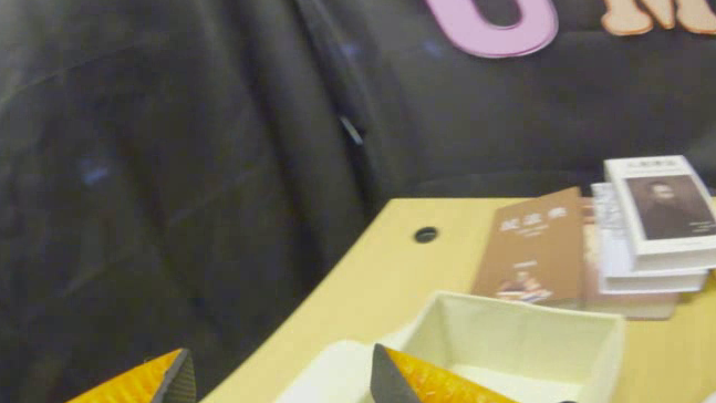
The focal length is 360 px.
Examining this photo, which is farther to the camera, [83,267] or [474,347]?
[83,267]

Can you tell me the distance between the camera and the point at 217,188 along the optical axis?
71.9 centimetres

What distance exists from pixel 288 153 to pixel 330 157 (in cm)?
11.5

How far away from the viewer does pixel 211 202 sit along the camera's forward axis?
70.6cm

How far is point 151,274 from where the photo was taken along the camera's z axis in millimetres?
589

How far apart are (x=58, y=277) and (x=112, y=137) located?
315 millimetres

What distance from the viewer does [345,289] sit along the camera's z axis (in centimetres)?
66.8

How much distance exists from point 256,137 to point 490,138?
59.6 centimetres

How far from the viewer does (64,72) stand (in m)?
0.469

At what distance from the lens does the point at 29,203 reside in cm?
43.1

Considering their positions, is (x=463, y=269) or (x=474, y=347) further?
(x=463, y=269)

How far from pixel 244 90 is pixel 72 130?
1.313 feet

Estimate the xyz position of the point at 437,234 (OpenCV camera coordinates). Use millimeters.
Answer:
(173, 78, 768)

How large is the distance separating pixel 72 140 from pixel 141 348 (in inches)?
18.74

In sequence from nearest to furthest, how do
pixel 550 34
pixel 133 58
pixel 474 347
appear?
pixel 474 347, pixel 133 58, pixel 550 34

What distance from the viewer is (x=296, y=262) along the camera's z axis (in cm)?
85.6

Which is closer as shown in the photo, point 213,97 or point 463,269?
point 463,269

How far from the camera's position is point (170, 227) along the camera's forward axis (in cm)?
63.3

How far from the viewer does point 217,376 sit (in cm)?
65.6

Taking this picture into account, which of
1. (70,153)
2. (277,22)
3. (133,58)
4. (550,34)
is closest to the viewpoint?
(70,153)

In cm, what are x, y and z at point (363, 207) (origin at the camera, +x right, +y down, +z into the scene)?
(1.8, 2.0, 108.9)

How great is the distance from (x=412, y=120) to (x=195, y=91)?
578 millimetres

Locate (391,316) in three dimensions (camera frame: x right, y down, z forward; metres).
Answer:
(0.060, 0.211, 0.564)
